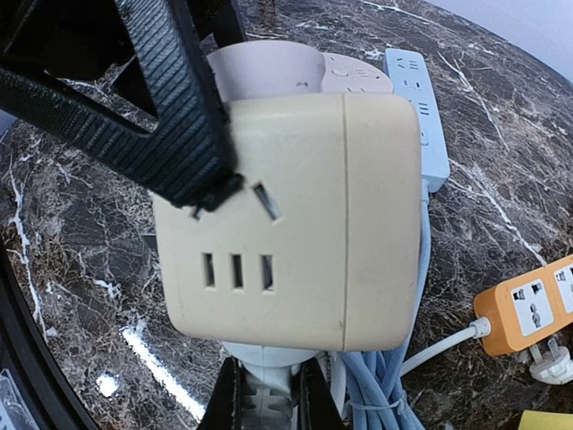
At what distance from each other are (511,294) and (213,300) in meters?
0.197

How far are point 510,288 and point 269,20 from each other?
433mm

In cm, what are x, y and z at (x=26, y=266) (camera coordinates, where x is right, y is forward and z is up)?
(-25.0, 23.1, -5.0)

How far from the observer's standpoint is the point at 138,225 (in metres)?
0.241

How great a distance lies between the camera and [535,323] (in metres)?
0.146

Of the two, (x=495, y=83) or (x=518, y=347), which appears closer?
(x=518, y=347)

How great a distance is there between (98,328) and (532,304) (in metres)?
0.319

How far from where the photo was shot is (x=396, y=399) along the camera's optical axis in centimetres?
14.5

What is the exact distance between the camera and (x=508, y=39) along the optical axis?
1.189 ft

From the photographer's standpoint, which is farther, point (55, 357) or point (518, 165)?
point (518, 165)

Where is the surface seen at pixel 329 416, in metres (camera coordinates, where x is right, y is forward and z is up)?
(0.012, 0.063, -0.048)

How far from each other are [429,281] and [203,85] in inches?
8.13

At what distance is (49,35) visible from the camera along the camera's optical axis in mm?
64

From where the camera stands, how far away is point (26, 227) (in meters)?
0.252

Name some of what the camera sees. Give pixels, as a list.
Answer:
- light blue power strip [414, 107]

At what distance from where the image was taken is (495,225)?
0.214m

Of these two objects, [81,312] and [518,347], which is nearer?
[518,347]

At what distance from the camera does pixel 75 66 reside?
0.091 meters
